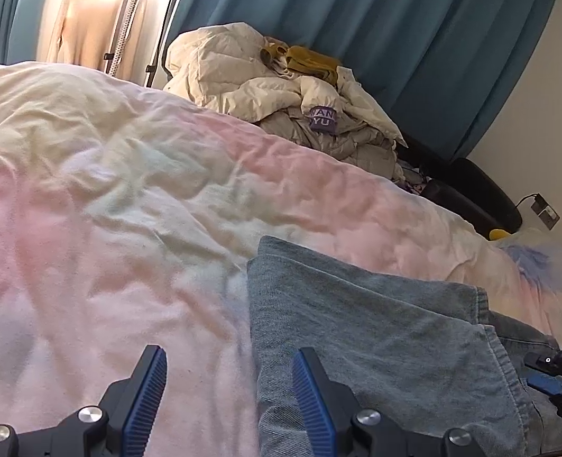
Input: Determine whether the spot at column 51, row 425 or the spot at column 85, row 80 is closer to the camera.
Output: the spot at column 51, row 425
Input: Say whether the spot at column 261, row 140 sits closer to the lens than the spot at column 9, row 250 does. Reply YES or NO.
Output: NO
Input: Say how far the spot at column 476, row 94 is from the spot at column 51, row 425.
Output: 2062 mm
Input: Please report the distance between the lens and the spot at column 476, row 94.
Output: 1493 mm
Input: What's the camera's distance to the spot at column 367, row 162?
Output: 1084 mm
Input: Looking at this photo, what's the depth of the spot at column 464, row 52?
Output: 1325 mm
